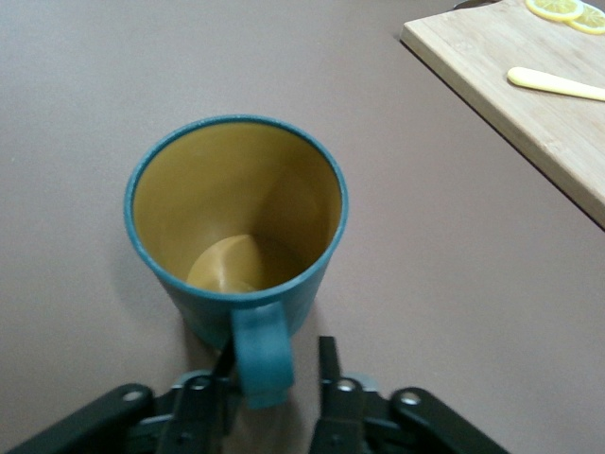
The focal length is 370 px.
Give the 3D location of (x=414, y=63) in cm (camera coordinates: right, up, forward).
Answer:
(10.5, 16.2, 35.2)

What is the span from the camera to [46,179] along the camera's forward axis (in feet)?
0.795

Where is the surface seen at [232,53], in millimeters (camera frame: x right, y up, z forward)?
(-67, 162, 332)

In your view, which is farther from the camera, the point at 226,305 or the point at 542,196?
the point at 542,196

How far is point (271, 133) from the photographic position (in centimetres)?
15.2

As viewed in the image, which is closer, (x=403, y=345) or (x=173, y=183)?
(x=173, y=183)

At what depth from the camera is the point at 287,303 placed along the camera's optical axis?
0.130m

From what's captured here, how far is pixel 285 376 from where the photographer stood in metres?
0.116

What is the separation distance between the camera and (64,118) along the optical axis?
272 mm

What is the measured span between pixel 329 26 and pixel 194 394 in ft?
1.211

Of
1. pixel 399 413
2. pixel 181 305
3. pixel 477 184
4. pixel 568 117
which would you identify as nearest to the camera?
pixel 399 413

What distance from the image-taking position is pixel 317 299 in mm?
218

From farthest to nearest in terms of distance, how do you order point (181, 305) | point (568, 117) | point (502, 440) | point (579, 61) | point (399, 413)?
1. point (579, 61)
2. point (568, 117)
3. point (502, 440)
4. point (181, 305)
5. point (399, 413)

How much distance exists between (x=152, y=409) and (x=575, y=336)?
24.0 cm

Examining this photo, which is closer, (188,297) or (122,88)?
(188,297)

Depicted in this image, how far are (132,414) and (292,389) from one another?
4.00 inches

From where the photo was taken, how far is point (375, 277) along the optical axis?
0.230 m

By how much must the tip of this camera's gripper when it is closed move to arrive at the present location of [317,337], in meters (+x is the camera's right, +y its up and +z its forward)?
(0.017, 0.002, 0.043)

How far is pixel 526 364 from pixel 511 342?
13 millimetres

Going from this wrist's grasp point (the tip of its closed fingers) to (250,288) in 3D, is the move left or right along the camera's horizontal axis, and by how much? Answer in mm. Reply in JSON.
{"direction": "left", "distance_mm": 21}

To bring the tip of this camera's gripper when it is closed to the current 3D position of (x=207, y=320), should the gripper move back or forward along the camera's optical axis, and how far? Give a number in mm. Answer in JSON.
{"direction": "back", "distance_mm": 27}

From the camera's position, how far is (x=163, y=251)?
166mm

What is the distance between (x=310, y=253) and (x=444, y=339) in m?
0.096

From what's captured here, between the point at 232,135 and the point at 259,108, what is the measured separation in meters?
0.156

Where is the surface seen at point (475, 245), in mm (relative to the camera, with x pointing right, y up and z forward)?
(117, -10, 250)

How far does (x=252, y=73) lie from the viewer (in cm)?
32.0

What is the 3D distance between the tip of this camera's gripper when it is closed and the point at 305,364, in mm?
37
